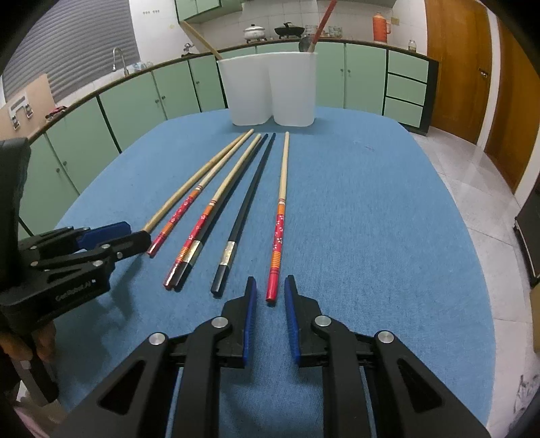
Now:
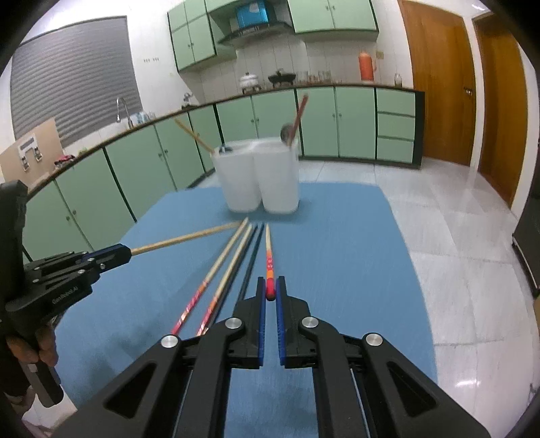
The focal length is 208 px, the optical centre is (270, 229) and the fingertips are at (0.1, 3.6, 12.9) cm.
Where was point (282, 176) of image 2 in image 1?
[299, 84]
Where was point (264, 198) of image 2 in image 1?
[276, 110]
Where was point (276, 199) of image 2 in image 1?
[289, 112]
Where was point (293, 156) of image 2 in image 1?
[313, 65]
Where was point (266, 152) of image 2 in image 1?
[282, 55]
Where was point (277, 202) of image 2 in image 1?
[290, 116]
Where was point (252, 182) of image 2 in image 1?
[263, 91]
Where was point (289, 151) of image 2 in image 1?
[309, 57]
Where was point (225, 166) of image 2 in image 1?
[233, 71]
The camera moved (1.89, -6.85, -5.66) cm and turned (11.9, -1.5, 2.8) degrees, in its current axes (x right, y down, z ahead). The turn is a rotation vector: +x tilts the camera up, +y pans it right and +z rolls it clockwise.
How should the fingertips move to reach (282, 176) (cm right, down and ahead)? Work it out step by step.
Same point in image 1: (299, 84)
Lens distortion: too large to triangulate
Estimated depth ≈ 33.2 cm
Right of the camera ≈ 2.1 cm
Down from the camera ≈ -8.8 cm
Offset = (right, down, depth) − fingertips = (2.1, -8.8, 33.2) − (0.1, 3.6, 12.9) = (2.0, -12.4, 20.3) cm
Between the fingers? no
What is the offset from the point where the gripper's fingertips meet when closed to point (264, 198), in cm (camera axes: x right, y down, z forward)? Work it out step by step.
Same point in image 1: (276, 110)
Lens distortion: too large to triangulate
Estimated depth ≈ 37.6 cm
Right of the camera = (x − centre x) × depth ÷ focal length = (264 − 270) × 37.6 ÷ 208 = -1.1 cm
Down from the camera = (y − centre y) × depth ÷ focal length = (198 − 229) × 37.6 ÷ 208 = -5.6 cm
Offset = (right, down, depth) − fingertips = (-1.1, -5.6, 37.6) − (0.1, 3.6, 12.9) = (-1.2, -9.2, 24.7) cm
Between the fingers? no
